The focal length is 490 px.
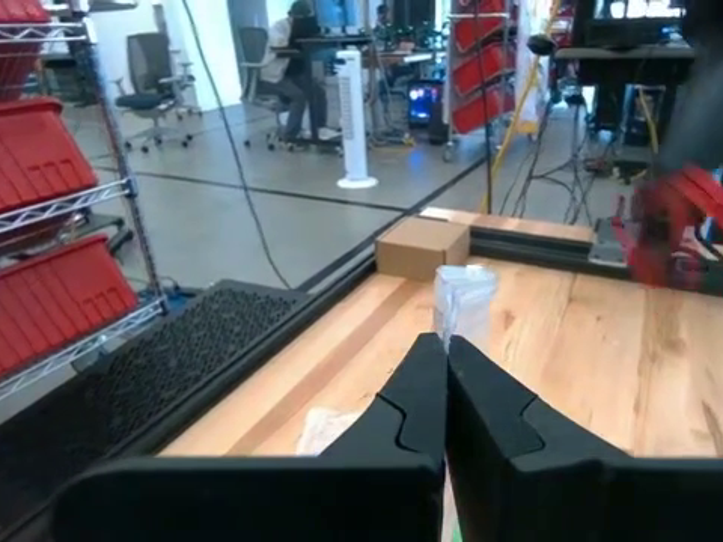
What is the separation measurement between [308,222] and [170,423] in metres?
2.671

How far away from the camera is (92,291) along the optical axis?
125.1cm

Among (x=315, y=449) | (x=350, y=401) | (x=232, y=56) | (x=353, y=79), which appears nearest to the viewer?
(x=315, y=449)

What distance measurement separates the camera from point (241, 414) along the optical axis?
1.529 feet

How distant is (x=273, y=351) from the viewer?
549mm

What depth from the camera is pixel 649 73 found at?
2.857 ft

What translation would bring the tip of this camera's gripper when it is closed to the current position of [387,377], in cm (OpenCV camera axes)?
(1.0, 8.9, 39.2)

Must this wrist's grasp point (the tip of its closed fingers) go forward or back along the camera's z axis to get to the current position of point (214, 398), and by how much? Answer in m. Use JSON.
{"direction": "forward", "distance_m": 0.372}

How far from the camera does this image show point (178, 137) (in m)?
5.292

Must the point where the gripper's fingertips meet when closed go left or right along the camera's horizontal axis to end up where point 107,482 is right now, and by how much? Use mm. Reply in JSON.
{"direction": "left", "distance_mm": 36}

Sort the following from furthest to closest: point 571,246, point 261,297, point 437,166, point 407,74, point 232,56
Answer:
point 232,56, point 407,74, point 437,166, point 261,297, point 571,246

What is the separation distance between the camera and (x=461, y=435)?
8.1 centimetres

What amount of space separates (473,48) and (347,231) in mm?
1775

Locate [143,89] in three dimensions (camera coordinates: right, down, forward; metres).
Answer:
(-2.280, -1.911, 5.295)

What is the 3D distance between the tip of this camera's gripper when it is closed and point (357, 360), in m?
0.429

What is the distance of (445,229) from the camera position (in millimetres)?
719

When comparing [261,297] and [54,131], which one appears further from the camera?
[54,131]

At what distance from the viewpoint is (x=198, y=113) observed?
18.176 feet

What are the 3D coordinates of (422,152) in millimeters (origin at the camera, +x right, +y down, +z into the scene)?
(576, -1104, 4537)

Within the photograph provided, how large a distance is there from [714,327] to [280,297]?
2.364 feet

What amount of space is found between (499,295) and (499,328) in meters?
0.079

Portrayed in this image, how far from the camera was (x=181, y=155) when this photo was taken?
489.9 centimetres

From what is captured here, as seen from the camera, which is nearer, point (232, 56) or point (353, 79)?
point (353, 79)

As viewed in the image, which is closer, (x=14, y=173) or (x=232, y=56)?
(x=14, y=173)

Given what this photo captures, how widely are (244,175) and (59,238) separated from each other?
291.3cm

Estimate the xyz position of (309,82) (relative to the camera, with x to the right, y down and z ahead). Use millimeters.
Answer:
(-447, -1655, 4319)

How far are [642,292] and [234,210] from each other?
3044mm
